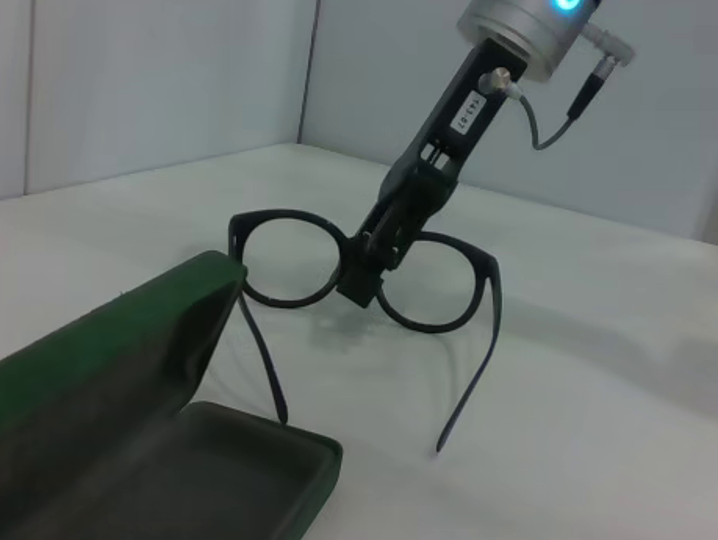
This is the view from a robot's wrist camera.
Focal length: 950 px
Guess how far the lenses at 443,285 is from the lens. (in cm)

60.9 cm

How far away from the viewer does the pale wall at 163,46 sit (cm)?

71.5 cm

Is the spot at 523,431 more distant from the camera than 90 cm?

Nope

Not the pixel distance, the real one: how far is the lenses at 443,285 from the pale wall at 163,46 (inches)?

11.4 in

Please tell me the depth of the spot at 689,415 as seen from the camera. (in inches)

18.9 in

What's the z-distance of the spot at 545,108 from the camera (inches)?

33.8 in

